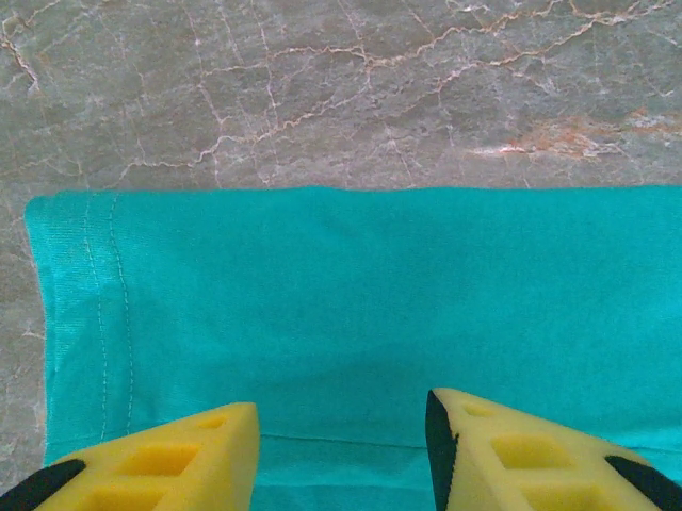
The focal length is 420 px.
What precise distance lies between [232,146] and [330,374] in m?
0.069

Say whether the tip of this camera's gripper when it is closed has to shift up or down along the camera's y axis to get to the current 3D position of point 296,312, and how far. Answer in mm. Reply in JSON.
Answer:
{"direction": "up", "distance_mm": 20}

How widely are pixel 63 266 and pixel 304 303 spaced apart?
0.213 ft

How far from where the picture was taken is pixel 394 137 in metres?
0.114

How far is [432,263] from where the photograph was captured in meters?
0.110

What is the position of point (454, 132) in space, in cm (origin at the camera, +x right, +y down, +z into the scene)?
(3.2, -3.4, 11.3)

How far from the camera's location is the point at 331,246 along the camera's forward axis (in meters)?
0.112

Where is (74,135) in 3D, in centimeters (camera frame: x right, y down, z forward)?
(-7.6, -3.5, 12.1)

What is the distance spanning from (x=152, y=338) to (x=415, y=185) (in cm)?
8.4

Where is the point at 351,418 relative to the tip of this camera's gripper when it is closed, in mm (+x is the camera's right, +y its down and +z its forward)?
(3, 10, 21)

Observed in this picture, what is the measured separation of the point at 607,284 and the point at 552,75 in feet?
0.186

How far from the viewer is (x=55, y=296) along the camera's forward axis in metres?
0.113

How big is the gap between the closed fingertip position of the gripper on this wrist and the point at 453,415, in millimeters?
27

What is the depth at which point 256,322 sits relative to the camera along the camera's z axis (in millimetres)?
113

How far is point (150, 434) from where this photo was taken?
0.241 feet

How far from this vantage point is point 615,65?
10.9 cm

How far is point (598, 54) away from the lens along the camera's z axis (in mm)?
109

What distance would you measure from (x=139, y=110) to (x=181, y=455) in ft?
0.310

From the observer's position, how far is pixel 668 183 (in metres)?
0.110

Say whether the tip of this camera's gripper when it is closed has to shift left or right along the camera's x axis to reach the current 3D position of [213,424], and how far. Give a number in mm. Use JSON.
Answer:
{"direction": "left", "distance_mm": 24}

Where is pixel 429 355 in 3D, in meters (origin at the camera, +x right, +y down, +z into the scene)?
(0.025, 0.026, 0.112)
